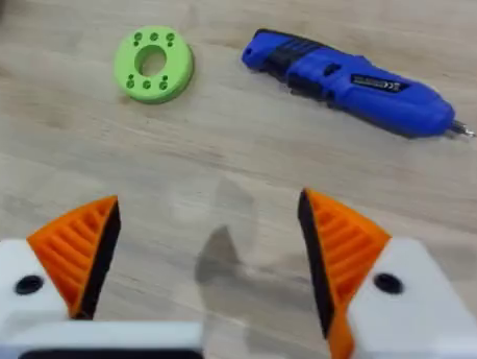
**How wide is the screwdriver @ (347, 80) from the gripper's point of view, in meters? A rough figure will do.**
~0.05 m

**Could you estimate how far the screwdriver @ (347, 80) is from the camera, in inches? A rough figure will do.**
~14 in

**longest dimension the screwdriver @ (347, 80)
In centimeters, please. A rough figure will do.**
~23 cm

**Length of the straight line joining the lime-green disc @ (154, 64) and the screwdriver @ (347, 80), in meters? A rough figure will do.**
~0.21 m

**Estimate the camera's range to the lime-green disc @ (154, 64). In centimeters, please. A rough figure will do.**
~44 cm

